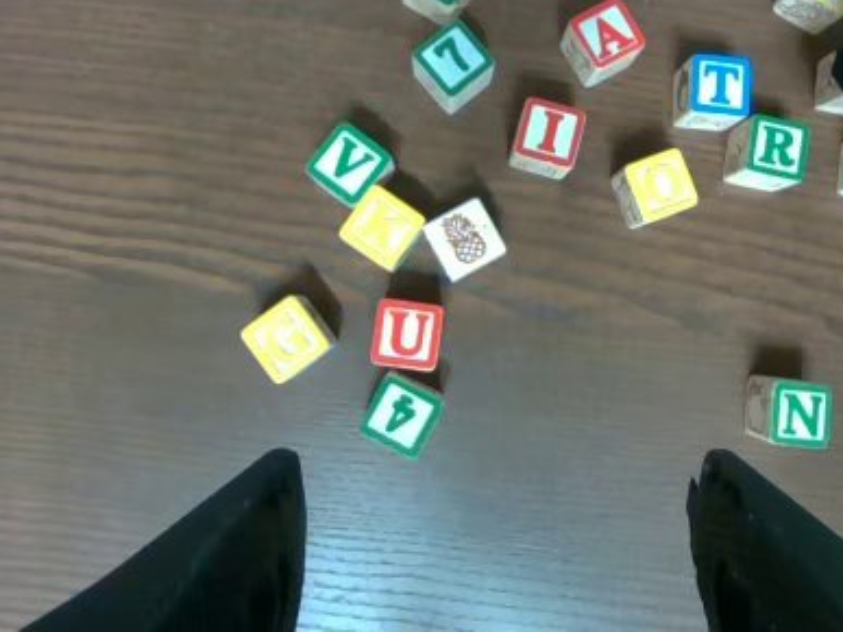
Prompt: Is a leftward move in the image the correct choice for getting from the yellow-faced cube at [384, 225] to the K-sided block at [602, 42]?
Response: no

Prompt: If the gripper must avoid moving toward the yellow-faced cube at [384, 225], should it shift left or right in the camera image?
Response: right

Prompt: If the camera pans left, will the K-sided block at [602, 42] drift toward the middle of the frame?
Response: no

